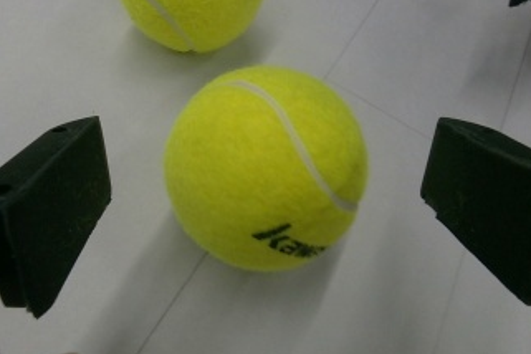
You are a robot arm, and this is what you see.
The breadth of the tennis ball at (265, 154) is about 5.8 cm.
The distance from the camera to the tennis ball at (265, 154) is 9.1 cm.
